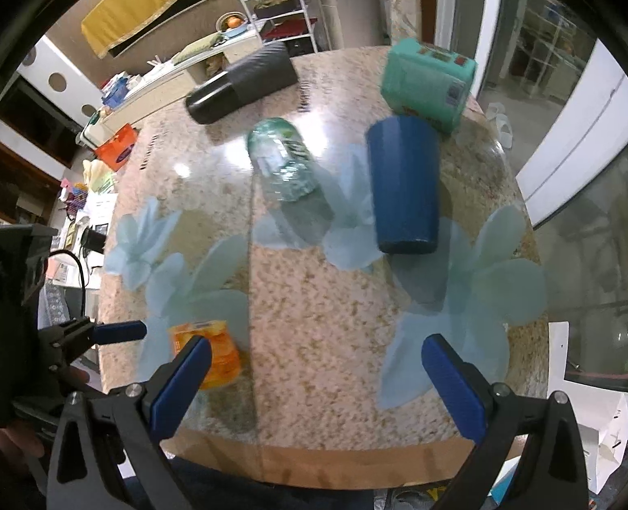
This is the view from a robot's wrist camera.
Of the cup at pixel (405, 182) and the plastic bottle at pixel (284, 166), the one with the larger depth is the plastic bottle.
A string stretched from the cup at pixel (405, 182) to the speckled table at pixel (324, 312) would measure 137 mm.
A straight line from the tumbler at pixel (242, 82) to the packet at pixel (428, 82) would be 247 mm long.
The range offset of the spot at pixel (473, 167) beyond the packet at pixel (428, 82) is 46 mm.
The speckled table at pixel (324, 312) is at a depth of 230 mm.
The distance between the lens and the tumbler at pixel (242, 82) is 285 mm.
From the camera's viewpoint, the farther of the spot at pixel (343, 383) and the spot at pixel (399, 111) is the spot at pixel (399, 111).
